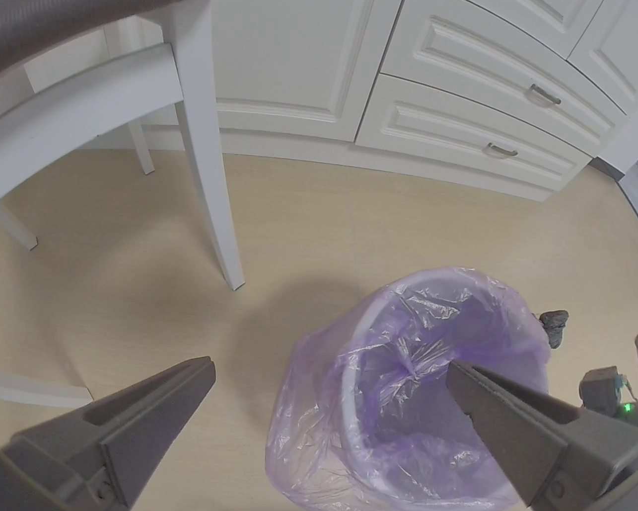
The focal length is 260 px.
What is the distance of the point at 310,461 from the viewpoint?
6.53 inches

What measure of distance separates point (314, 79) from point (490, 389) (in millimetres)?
531

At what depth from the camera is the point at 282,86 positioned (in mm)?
441

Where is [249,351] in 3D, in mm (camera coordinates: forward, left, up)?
(401, 113, -156)

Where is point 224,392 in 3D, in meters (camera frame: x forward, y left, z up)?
(0.364, 0.148, -0.214)

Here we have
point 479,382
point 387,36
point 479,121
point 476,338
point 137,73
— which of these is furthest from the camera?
point 479,121

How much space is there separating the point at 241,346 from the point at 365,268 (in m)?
0.275

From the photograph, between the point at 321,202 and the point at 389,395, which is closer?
the point at 389,395

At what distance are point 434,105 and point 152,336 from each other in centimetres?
70.3

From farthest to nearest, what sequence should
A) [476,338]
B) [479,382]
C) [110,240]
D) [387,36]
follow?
[110,240] > [387,36] > [476,338] > [479,382]

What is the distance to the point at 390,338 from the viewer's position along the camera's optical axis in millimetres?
251

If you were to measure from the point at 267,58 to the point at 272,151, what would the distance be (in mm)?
235

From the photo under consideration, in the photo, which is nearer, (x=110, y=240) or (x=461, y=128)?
(x=110, y=240)

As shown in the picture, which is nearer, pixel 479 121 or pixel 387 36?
pixel 387 36

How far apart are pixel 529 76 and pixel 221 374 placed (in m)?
0.829

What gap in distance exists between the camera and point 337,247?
0.523m

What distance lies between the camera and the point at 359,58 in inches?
15.41

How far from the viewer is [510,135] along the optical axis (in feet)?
1.692

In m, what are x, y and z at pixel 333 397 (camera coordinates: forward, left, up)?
(0.182, -0.010, -0.108)

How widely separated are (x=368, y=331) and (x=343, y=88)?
0.459 meters

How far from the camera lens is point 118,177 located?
0.514 m

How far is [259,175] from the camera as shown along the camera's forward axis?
0.586 metres

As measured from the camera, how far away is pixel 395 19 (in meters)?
0.323
